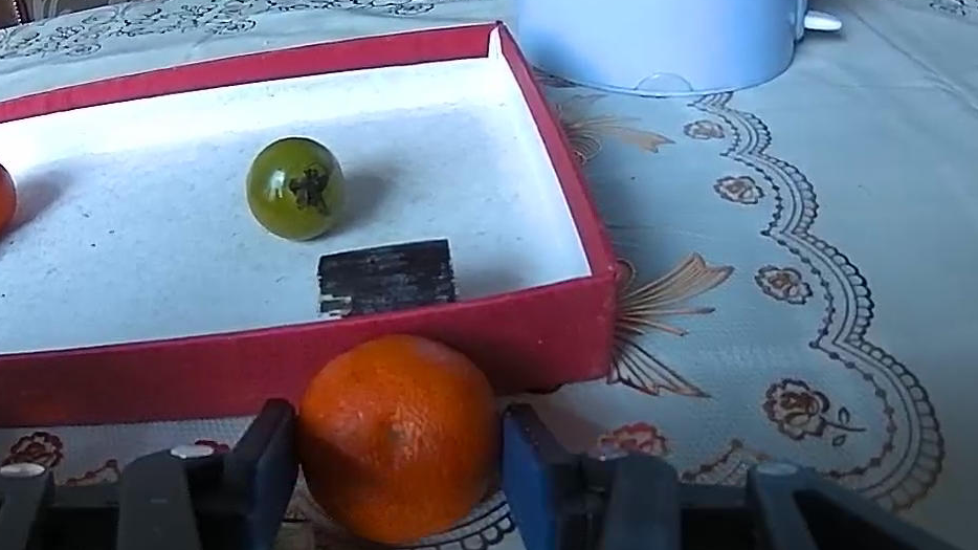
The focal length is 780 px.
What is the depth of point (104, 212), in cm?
30.8
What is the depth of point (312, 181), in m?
0.250
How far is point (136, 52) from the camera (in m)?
0.497
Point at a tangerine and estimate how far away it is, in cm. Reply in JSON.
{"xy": [400, 433], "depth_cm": 13.0}
